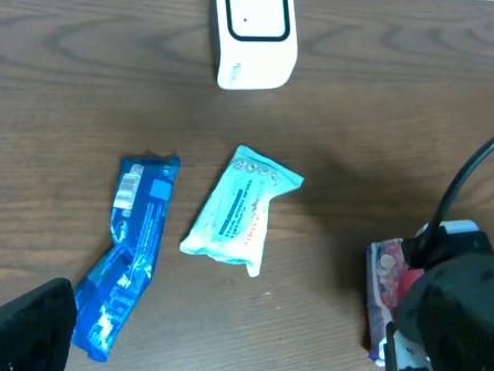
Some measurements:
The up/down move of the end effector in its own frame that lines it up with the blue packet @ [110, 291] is 15.4 centimetres down.
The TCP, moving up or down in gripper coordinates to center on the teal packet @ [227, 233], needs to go 13.3 centimetres down.
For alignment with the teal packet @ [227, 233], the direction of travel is left.
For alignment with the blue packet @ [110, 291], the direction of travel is left.
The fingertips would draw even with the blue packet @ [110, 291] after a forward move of 15.8 centimetres.
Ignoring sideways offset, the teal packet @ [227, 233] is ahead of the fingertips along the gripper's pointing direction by 21.5 centimetres.
